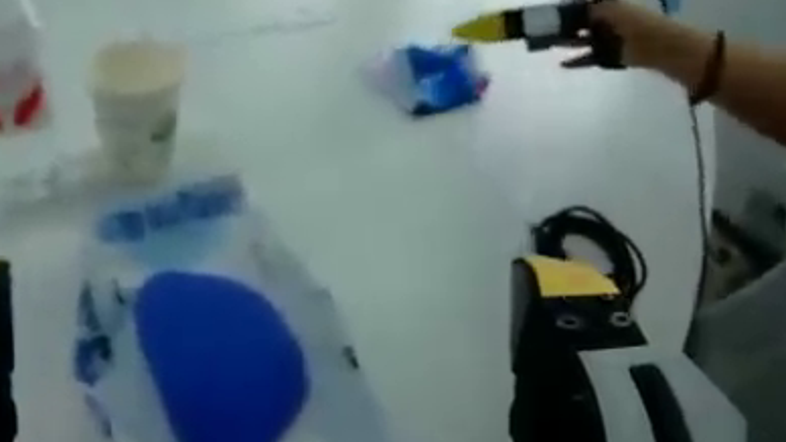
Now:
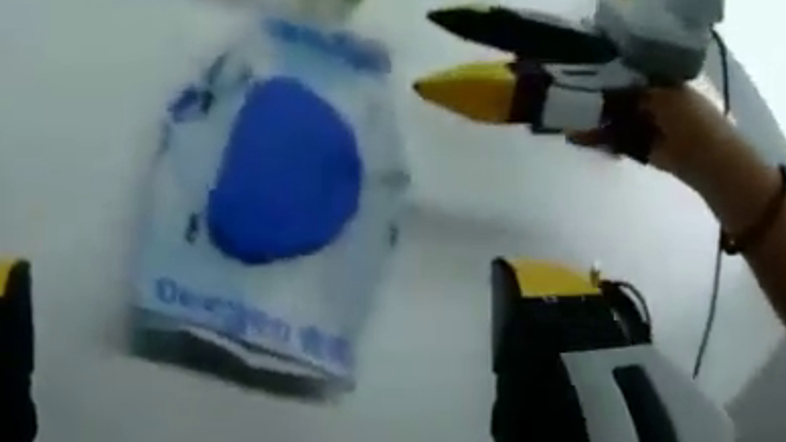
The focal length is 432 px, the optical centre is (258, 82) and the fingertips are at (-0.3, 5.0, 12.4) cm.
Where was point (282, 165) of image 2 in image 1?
[214, 366]
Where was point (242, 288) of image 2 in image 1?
out of view
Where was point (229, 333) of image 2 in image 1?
out of view
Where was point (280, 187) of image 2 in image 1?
[228, 387]
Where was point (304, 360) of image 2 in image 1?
out of view
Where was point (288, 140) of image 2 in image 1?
[203, 333]
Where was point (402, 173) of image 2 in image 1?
[319, 291]
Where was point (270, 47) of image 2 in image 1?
[124, 253]
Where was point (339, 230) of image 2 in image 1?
[304, 384]
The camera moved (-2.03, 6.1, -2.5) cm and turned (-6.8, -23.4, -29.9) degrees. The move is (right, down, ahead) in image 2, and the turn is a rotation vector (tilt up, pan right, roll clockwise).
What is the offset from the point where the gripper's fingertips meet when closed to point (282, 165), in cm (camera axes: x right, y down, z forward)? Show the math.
Match in image 1: (214, 366)
Lens distortion: too large to triangulate
Depth ≈ 21.4 cm
Right of the camera = (x - centre x) × depth / focal length = (282 - 258) × 21.4 / 432 = 1.2 cm
Down from the camera = (y - centre y) × depth / focal length = (165 - 82) × 21.4 / 432 = 4.1 cm
Offset = (right, down, depth) - fingertips = (1.2, 4.1, 21.4) - (-0.3, 5.0, 12.4) = (1.5, -0.9, 9.0) cm
Is that point where the fingertips would close? no
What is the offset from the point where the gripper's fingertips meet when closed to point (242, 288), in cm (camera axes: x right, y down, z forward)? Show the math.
Match in image 1: out of view, so can't triangulate
Depth ≈ 16.6 cm
Right of the camera ≈ -0.7 cm
Down from the camera ≈ 8.6 cm
Offset = (right, down, depth) - fingertips = (-0.7, 8.6, 16.6) - (-0.3, 5.0, 12.4) = (-0.4, 3.6, 4.2) cm
Is that point where the fingertips would close? no
